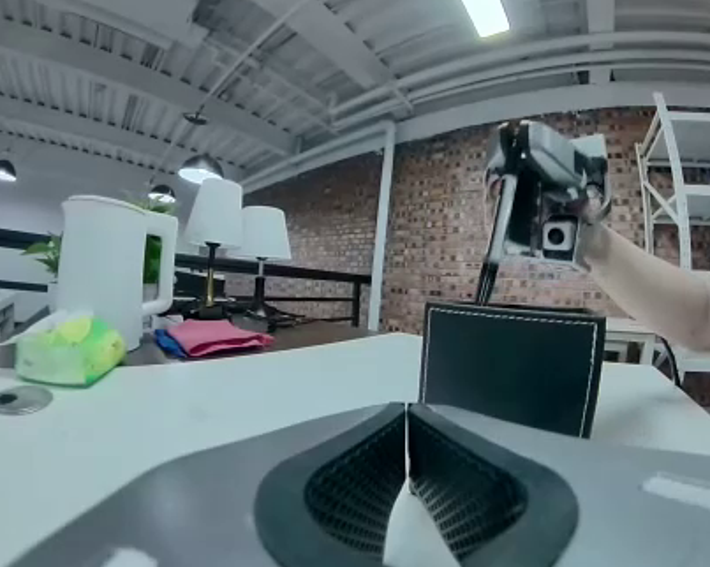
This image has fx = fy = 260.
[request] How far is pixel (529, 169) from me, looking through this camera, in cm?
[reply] about 17.5 cm
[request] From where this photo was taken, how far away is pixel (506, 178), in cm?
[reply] about 17.8 cm
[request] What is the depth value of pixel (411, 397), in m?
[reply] about 0.314 m
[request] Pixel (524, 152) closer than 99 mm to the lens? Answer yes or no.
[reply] no
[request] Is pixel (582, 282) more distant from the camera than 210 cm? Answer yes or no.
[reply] no
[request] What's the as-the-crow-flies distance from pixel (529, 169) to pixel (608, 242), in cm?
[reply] about 12.8 cm
